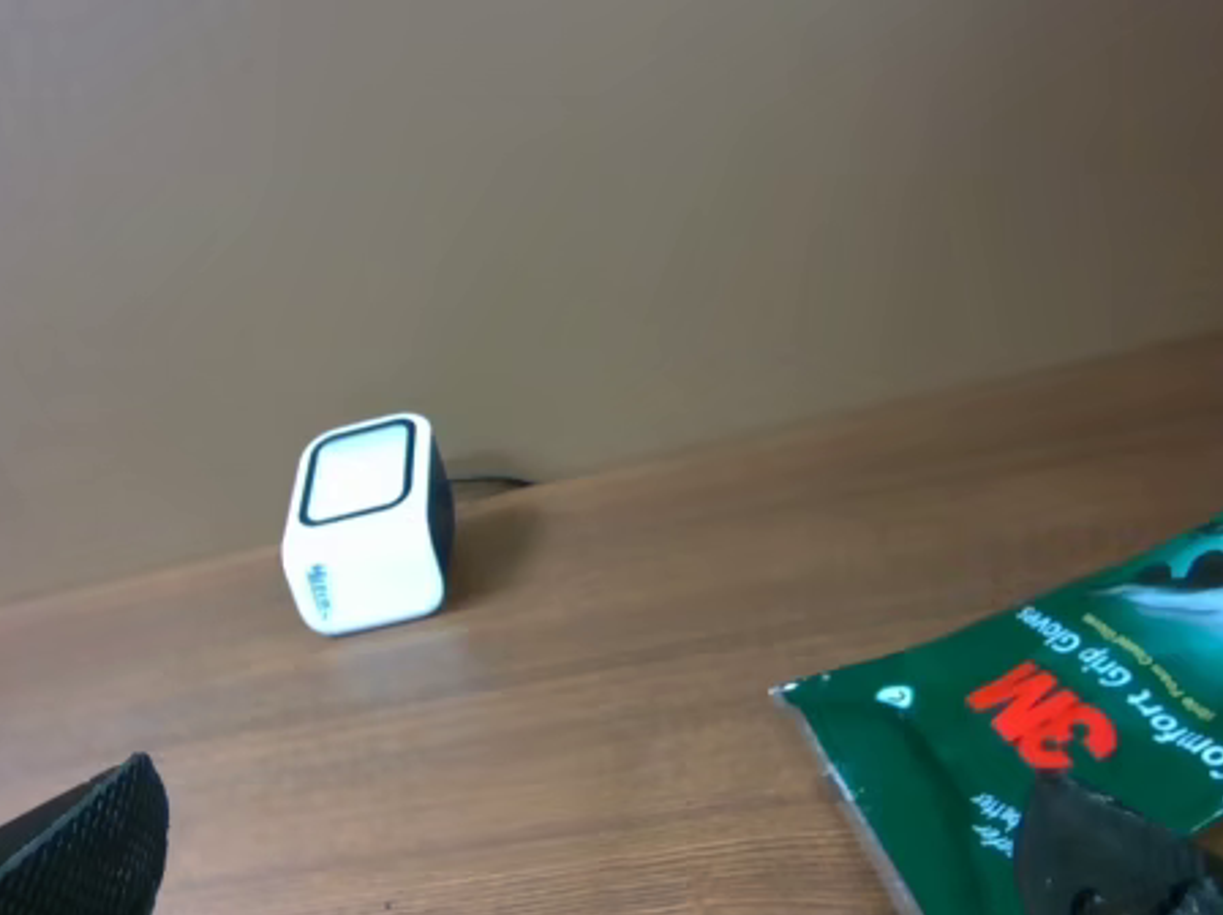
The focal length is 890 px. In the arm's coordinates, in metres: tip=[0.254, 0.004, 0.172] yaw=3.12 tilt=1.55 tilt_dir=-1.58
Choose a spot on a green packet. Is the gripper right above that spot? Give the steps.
Green packet: pixel (1194, 668)
Spot straight below the gripper: below the picture
Offset right in the picture: about 0.173 m
Offset up in the picture: about 0.178 m
Picture right, in the arm's axes = (cos(yaw), sin(yaw)) = (cos(3.12), sin(3.12)) = (-1.000, 0.022)
Picture up, in the arm's axes = (-sin(yaw), cos(yaw)) = (-0.022, -1.000)
Move = offset right * picture right + offset up * picture up = 0.173 * (-1.000, 0.022) + 0.178 * (-0.022, -1.000) = (-0.177, -0.174) m
Goal = tip + move = (0.254, 0.004) + (-0.177, -0.174) = (0.077, -0.170) m
Length of the move = sqrt((-0.177)^2 + (-0.174)^2) = 0.248 m
Lined up (within 0.02 m)? 0.248 >= 0.02, so no
